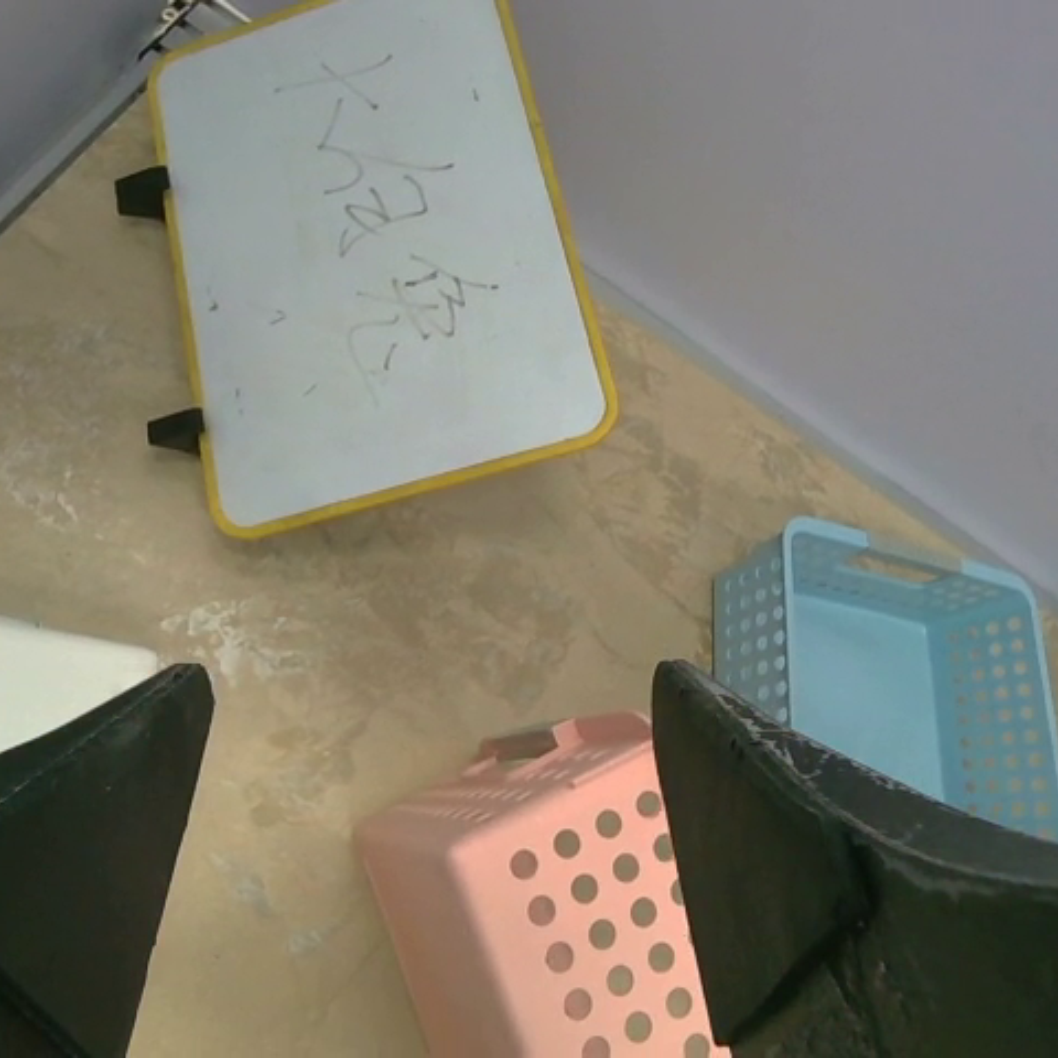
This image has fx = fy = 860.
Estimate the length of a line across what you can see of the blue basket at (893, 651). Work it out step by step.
Actual size ≈ 22.5 cm
Edge pixels: (715, 592), (1055, 716)
Size in pixels = √((1055 − 715)² + (716 − 592)²) = 362 px
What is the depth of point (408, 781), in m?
0.456
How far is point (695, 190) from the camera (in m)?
0.546
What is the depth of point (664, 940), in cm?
27.5
